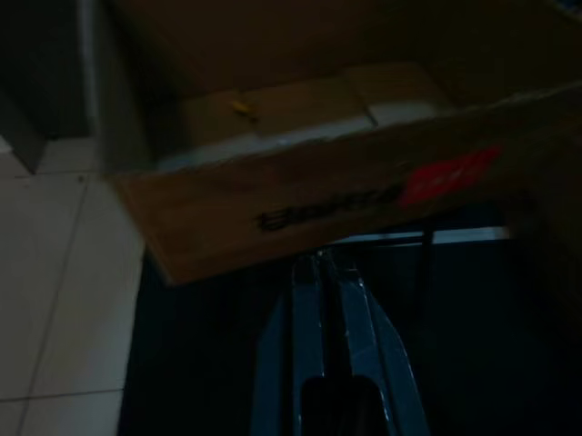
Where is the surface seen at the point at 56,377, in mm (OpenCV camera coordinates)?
(-445, 297, 683)

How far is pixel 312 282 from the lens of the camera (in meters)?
0.084

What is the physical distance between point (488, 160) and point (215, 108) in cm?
32.0

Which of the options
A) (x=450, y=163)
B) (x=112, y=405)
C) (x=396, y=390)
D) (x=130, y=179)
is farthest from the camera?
(x=112, y=405)

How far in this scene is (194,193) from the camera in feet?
0.816

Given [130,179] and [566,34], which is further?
[566,34]

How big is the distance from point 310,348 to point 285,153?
18.6 centimetres

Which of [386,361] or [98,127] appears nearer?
[386,361]

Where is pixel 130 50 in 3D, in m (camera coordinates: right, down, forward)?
(-0.181, -0.183, 0.402)

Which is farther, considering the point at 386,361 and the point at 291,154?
the point at 291,154

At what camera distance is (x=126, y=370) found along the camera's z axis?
0.679 m

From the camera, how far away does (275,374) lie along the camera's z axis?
67 mm

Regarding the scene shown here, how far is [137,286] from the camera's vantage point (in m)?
0.770

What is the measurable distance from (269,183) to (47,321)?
0.710 meters

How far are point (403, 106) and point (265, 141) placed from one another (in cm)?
19.8

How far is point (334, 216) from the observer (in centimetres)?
34.4

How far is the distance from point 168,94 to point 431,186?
1.089 feet

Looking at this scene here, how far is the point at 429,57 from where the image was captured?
0.525 meters

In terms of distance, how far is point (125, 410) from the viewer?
0.641 metres

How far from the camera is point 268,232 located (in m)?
0.328

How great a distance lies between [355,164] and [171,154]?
24.3 centimetres

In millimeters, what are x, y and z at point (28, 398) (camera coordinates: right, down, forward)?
(-482, 326, 664)

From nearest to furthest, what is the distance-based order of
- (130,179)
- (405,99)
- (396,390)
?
(396,390)
(130,179)
(405,99)
